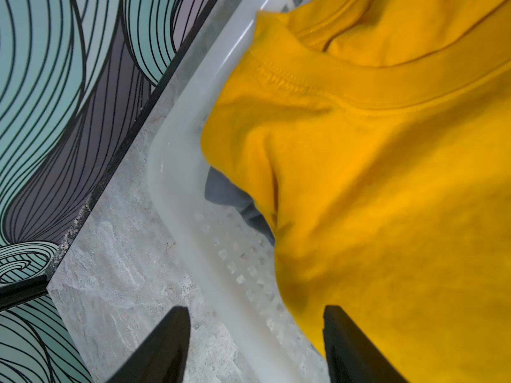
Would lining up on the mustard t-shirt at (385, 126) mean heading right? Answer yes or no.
yes
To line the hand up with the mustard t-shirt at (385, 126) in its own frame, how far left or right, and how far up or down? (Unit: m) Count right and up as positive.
[0.07, 0.07]
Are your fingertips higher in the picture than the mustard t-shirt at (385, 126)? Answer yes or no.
no
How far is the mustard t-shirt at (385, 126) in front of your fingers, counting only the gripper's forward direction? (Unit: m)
0.06
